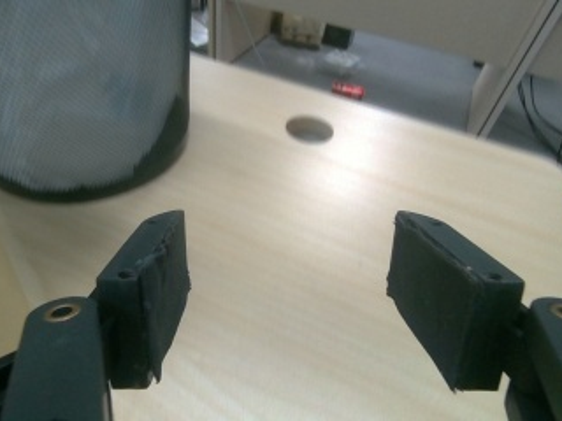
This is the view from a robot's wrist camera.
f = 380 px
point <241, 297> depth (from camera) (centimeters)	25.0
point <424, 388>–point <259, 269> distance (centimeters)	12.3
point <123, 300> depth value (centimeters)	6.6
point <259, 269> z distance from camera (centimeters)	26.8
distance camera to point <543, 18> (centimeters)	123.3
z offset point <295, 137> from point <424, 388> (centimeters)	15.6
range to point <269, 202> (centimeters)	31.4
d(point <543, 18>, point <269, 202>) (centimeters)	136.3
